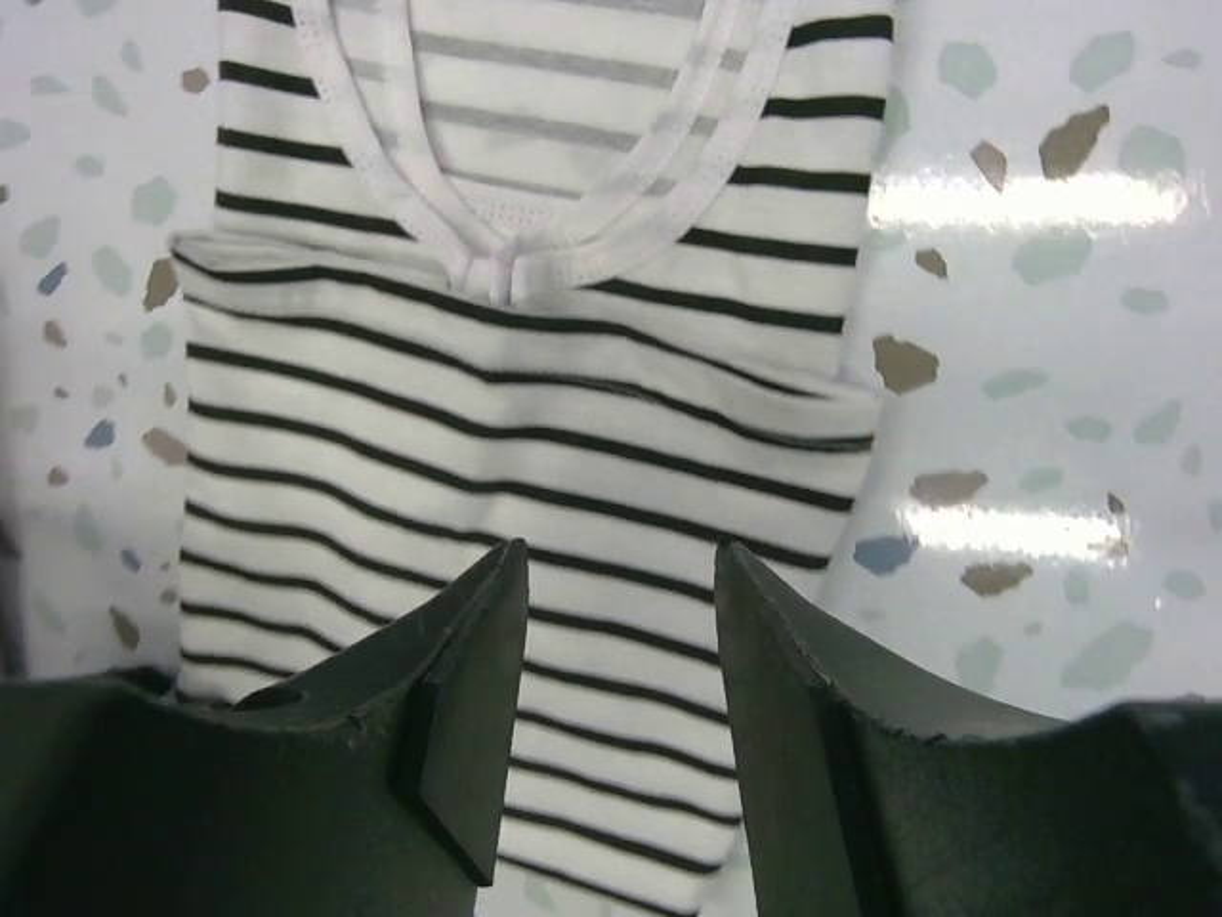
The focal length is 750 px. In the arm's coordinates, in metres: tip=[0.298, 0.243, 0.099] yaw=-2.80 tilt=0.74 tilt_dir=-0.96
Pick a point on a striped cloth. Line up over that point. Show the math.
Striped cloth: pixel (520, 281)
Where the gripper would land: (689, 481)
Error right in the image ≈ -0.053 m
Error up in the image ≈ 0.061 m
Image right, in the arm's axes = (cos(yaw), sin(yaw)) = (cos(-2.80), sin(-2.80)) = (-0.942, -0.335)
Image up, in the arm's axes = (-sin(yaw), cos(yaw)) = (0.335, -0.942)
Move = error right × image right + error up × image up = -0.053 × (-0.942, -0.335) + 0.061 × (0.335, -0.942) = (0.070, -0.040) m
Target = tip + move = (0.298, 0.243) + (0.070, -0.040) = (0.368, 0.203) m
Distance to move = √(0.070² + (-0.040)²) = 0.081 m
Lined up already (within 0.02 m)? 0.081 ≥ 0.02, so no
